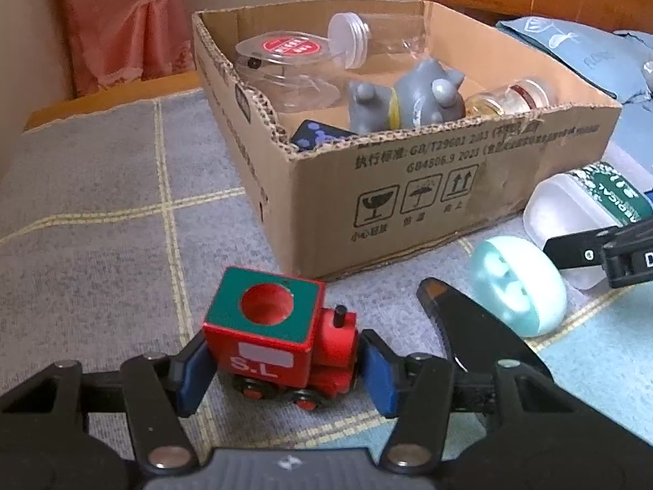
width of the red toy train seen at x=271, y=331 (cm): 5
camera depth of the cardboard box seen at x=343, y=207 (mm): 160
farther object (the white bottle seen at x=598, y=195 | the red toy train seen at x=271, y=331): white bottle
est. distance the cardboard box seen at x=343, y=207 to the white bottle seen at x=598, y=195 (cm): 16
